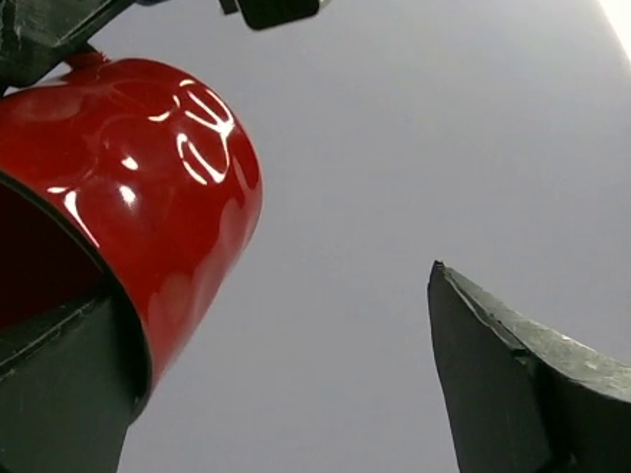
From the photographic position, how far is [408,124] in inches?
28.50

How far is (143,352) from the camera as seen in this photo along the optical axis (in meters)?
0.135

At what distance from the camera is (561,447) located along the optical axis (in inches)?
2.80

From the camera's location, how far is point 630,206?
76.6 centimetres

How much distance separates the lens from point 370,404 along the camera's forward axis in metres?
0.630

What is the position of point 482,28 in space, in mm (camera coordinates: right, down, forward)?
(239, -299, 796)

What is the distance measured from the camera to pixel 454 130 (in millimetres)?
737

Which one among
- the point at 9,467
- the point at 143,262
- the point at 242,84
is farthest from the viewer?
the point at 242,84

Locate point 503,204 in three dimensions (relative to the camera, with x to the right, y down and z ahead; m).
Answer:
(0.241, -0.041, 0.725)

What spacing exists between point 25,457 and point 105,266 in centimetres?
4.8

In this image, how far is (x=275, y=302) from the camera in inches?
24.86

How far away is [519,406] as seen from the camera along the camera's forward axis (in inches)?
3.29

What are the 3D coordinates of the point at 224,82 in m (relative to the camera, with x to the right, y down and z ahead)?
(-0.111, -0.189, 0.684)

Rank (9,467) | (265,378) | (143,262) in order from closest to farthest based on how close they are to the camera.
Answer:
1. (9,467)
2. (143,262)
3. (265,378)

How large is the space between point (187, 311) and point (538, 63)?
0.787 meters

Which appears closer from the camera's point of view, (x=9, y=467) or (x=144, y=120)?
(x=9, y=467)

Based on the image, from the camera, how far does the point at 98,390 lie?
11.1 centimetres

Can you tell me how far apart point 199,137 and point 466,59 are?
0.693m

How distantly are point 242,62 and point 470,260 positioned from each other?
1.230 ft

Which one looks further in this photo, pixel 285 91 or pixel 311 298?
pixel 285 91

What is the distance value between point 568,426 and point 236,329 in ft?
1.849

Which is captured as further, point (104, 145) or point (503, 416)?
point (104, 145)

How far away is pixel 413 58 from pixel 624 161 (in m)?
0.331
